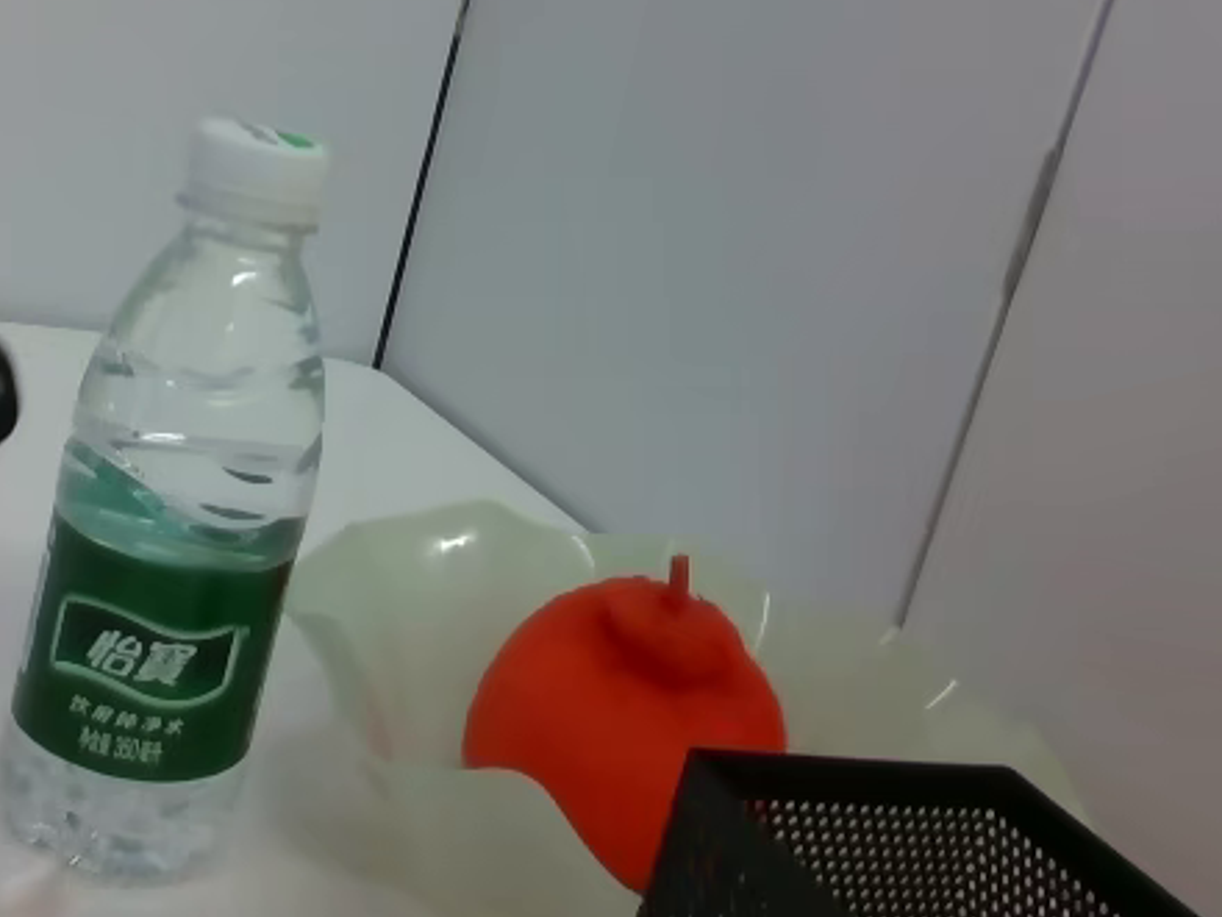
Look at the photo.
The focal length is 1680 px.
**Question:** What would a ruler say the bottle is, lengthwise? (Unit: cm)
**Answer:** about 17.8cm

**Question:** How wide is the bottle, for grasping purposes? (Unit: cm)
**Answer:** about 5.7cm

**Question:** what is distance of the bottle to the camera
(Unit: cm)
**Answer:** about 37.7cm

